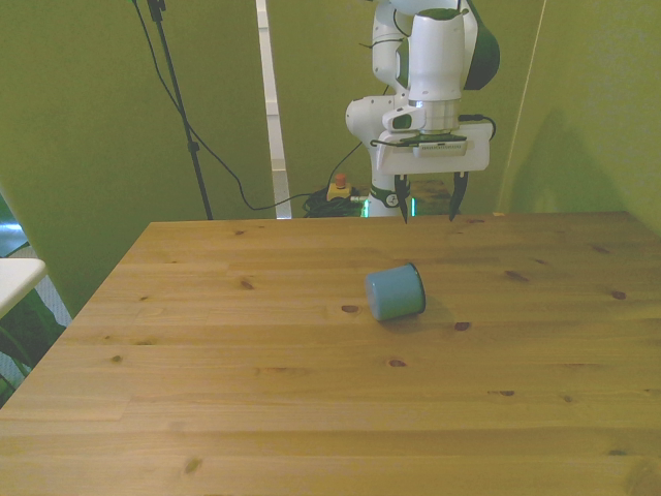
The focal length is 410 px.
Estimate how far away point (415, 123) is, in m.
0.668
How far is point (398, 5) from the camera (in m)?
0.830
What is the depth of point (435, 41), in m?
0.609
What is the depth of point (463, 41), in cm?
62.0
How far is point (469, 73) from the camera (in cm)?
70.6
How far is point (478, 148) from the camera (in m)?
0.701
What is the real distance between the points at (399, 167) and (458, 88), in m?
0.157
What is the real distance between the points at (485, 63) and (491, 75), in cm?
3.1
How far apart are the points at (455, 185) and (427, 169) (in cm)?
6.5
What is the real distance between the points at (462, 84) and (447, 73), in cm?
11.4
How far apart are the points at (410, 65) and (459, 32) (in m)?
0.084
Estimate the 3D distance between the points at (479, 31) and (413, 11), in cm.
18.8
